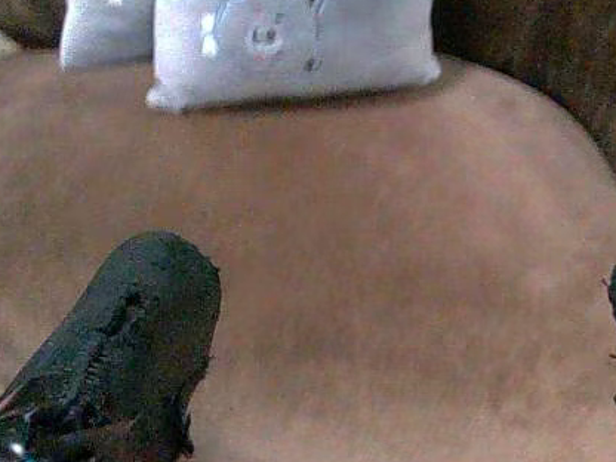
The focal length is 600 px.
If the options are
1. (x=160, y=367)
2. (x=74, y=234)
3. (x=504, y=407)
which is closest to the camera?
(x=160, y=367)

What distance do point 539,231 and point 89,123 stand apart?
1.197ft

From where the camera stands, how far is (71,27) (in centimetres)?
59.1

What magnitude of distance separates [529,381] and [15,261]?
13.40 inches

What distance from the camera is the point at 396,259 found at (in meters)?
0.386

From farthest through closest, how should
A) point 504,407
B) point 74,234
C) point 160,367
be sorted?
point 74,234 → point 504,407 → point 160,367

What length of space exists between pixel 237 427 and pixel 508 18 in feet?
1.598

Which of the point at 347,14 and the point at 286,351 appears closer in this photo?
the point at 286,351

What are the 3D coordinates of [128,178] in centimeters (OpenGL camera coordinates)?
(-13.0, 3.9, -45.5)

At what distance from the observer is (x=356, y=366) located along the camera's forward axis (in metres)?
0.343

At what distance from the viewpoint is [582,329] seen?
1.170 feet

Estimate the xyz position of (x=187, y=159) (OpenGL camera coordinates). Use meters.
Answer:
(-0.090, 0.054, -0.464)

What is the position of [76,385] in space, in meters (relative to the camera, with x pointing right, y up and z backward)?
(-0.023, -0.016, -0.064)

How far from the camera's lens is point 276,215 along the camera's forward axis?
41.7 centimetres

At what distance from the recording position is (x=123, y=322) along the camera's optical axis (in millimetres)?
75

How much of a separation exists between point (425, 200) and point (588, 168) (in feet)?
0.557

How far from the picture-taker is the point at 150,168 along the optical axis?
1.511 ft

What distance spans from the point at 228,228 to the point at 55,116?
0.713 ft

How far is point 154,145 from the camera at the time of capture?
0.479 m

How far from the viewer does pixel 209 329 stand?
97 millimetres

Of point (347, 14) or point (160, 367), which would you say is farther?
point (347, 14)

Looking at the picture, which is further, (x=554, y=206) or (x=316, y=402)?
(x=554, y=206)
